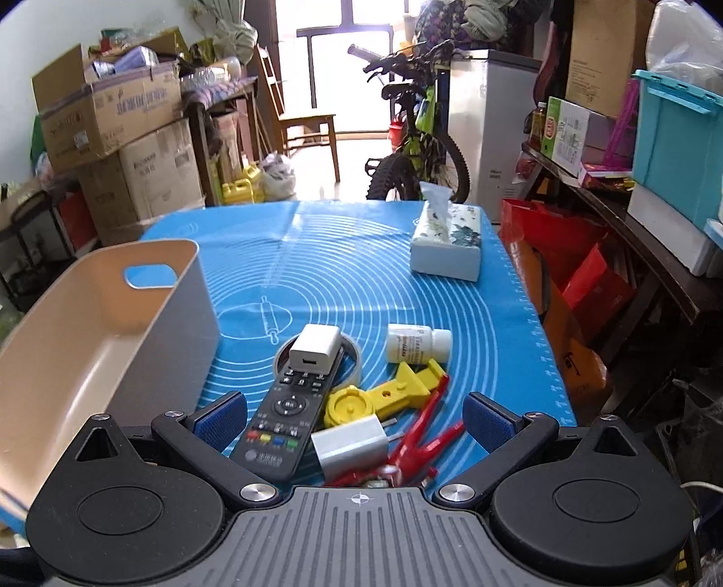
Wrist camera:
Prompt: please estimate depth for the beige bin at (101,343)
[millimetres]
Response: Maybe 341 millimetres.

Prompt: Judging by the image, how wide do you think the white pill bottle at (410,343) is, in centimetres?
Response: 3.6 centimetres or so.

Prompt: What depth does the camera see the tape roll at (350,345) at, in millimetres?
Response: 328 millimetres from the camera.

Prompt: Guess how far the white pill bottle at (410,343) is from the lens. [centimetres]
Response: About 30.3 centimetres from the camera.

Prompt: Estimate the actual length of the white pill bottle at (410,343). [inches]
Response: Best guess, 2.4 inches.

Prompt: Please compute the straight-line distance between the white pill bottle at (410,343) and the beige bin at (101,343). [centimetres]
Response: 37.9 centimetres or so.

